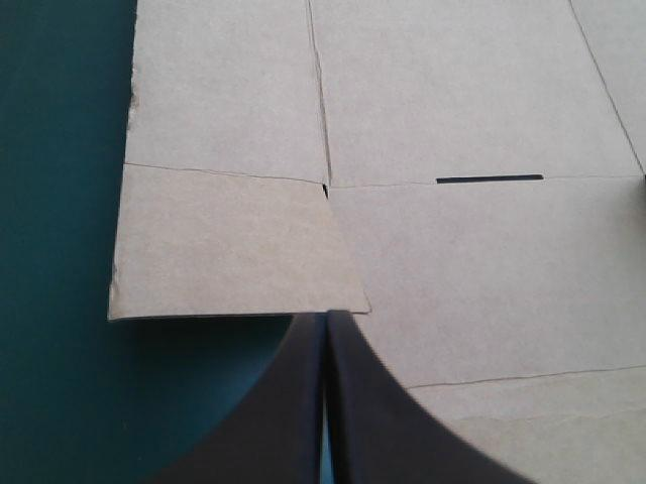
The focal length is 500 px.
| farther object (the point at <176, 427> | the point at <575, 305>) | the point at <575, 305> |
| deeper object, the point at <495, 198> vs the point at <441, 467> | the point at <495, 198> |
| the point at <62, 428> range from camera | 19.8 cm |
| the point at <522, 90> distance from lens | 30.1 cm |
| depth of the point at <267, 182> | 25.4 cm |
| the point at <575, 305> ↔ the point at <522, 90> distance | 13.2 cm |
